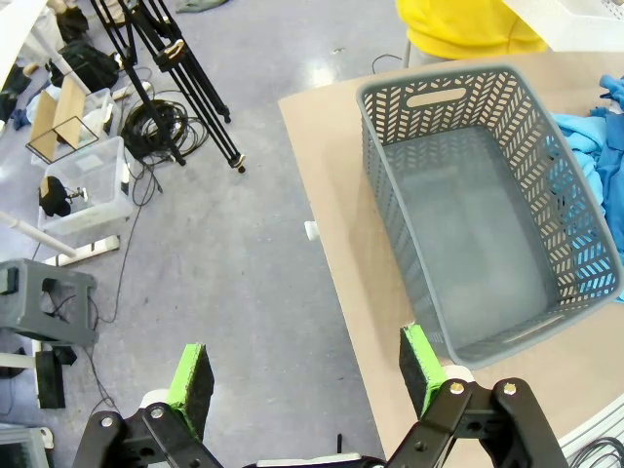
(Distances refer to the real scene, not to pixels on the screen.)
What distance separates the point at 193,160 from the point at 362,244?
1324 millimetres

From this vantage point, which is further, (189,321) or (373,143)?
(189,321)

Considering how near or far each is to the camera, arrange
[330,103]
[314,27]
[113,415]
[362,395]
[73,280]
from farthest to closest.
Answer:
[314,27], [73,280], [362,395], [330,103], [113,415]

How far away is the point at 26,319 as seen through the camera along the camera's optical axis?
95.1 cm

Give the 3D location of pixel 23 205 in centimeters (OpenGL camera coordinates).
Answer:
(-178.5, 19.3, -165.7)

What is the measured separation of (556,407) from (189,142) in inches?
65.88

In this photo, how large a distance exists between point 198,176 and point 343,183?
3.965 feet

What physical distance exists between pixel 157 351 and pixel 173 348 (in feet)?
0.245

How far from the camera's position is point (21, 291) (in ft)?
3.200

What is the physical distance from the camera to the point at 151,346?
4.233ft

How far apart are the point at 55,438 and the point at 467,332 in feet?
6.062

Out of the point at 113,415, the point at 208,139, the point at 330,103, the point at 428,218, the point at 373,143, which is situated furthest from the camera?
the point at 208,139

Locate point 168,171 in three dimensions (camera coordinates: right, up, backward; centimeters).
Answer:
(-67.5, 30.7, -154.5)

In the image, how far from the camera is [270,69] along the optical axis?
1678mm

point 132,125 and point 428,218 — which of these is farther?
point 132,125

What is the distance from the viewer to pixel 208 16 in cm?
192.1

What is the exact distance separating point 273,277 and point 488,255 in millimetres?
1007

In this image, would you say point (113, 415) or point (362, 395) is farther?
point (362, 395)

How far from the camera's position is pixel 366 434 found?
43.84 inches

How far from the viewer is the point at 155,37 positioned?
2.804ft

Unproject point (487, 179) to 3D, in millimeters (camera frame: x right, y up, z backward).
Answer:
(240, 77, -436)

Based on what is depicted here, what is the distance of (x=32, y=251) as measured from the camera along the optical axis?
1.542 metres

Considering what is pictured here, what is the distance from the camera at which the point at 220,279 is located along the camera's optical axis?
1351mm
